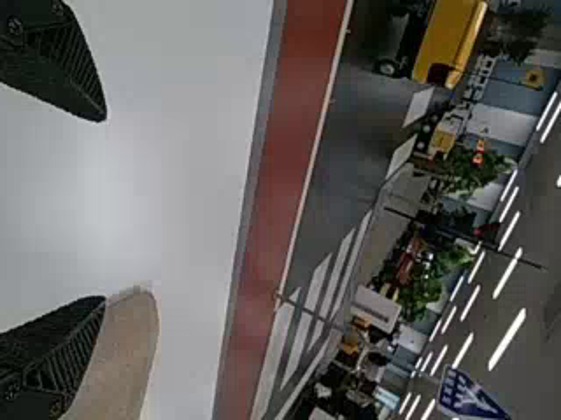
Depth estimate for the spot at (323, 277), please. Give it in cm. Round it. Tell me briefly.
The spot at (323, 277) has a depth from the camera of 531 cm.
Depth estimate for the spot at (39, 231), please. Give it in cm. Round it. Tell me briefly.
The spot at (39, 231) has a depth from the camera of 30 cm.
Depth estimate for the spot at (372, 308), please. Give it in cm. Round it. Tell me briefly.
The spot at (372, 308) has a depth from the camera of 772 cm.
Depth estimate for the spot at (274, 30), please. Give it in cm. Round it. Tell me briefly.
The spot at (274, 30) has a depth from the camera of 198 cm.
